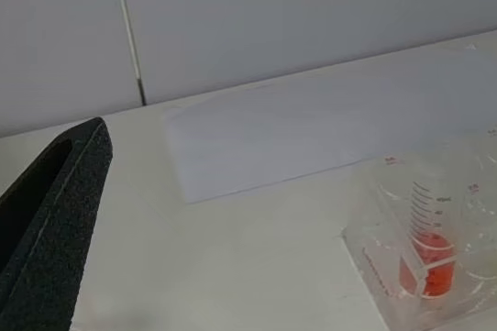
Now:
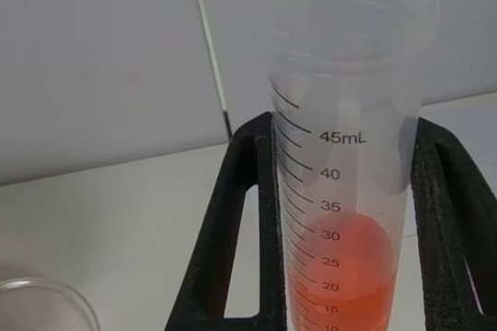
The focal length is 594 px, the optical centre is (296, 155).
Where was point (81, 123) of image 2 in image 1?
[8, 88]
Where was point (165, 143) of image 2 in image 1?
[87, 106]
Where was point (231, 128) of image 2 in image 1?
[148, 91]
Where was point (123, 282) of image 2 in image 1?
hidden
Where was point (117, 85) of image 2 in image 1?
[44, 52]
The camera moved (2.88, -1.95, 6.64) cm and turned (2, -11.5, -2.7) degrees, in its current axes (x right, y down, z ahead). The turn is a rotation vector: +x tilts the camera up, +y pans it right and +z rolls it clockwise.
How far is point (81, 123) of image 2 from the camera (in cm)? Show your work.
Same point in image 1: (8, 88)
Lens distortion: small
With the camera's turn undone = (8, 88) rotated by (-2, 11.5, 2.7) degrees = (147, 103)
Disparity in x = 147 - 81 = 66 px
Pixels from centre = 147 - 296 = -149 px
Depth = (focal length × move right - pixels from centre × move ahead) / disparity = (594 × 2.88 - (-149) × 6.64) / 66 = (1710.72 - (-989.36)) / 66 = 2700.08 / 66 = 40.9 cm
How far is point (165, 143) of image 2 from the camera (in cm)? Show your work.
Same point in image 1: (87, 106)
Lens distortion: small
With the camera's turn undone = (87, 106) rotated by (-2, 11.5, 2.7) degrees = (216, 122)
Disparity in x = 216 - 165 = 51 px
Pixels from centre = 216 - 296 = -80 px
Depth = (focal length × move right - pixels from centre × move ahead) / disparity = (594 × 2.88 - (-80) × 6.64) / 51 = (1710.72 - (-531.2)) / 51 = 2241.92 / 51 = 44.0 cm
